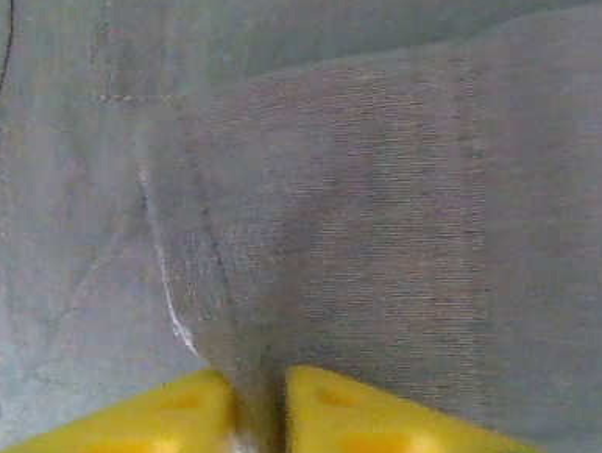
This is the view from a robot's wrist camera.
For the fingertips to be even with the grey cloth at x=471, y=213, the arm must advance 1.4 inches.
The sideways and vertical offset from the gripper's axis to the grey cloth at x=471, y=213 is 1.7 inches to the right and 0.5 inches up.
